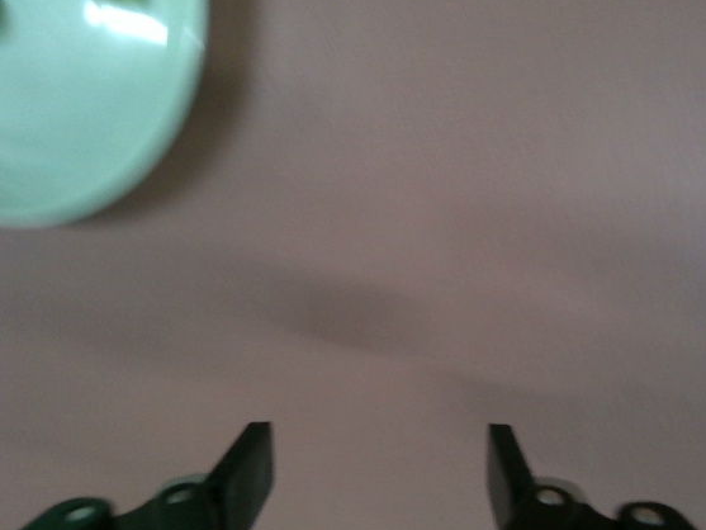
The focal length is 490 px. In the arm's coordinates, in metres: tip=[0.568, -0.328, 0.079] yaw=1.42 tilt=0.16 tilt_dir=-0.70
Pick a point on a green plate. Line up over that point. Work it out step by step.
Green plate: at (99, 66)
Going straight down, the gripper lands at: (402, 362)
Offset right in the picture ≈ -0.133 m
Offset up in the picture ≈ 0.143 m
Picture right, in the arm's axes = (cos(yaw), sin(yaw)) = (cos(1.42), sin(1.42)) = (0.150, 0.989)
Picture up, in the arm's axes = (-sin(yaw), cos(yaw)) = (-0.989, 0.150)
Move = offset right * picture right + offset up * picture up = -0.133 * (0.150, 0.989) + 0.143 * (-0.989, 0.150) = (-0.161, -0.110) m
Goal = tip + move = (0.568, -0.328) + (-0.161, -0.110) = (0.407, -0.438) m
Length of the move = sqrt((-0.161)^2 + (-0.110)^2) = 0.195 m
Lined up to begin with (within 0.02 m)? 0.195 >= 0.02, so no
